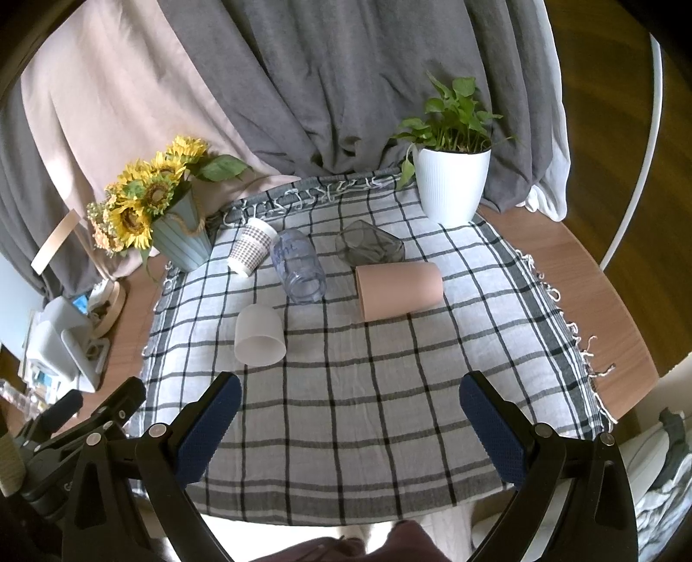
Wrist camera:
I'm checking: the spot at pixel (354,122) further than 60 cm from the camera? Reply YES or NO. NO
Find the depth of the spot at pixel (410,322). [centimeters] Approximately 35.6 cm.
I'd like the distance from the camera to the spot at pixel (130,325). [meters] The camera is 0.462 m from the spot at pixel (130,325).
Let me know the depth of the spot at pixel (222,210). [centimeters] Maybe 57.8 cm.
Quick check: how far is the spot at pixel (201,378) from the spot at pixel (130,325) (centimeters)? 30.9 cm
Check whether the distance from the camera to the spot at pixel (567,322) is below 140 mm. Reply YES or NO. NO
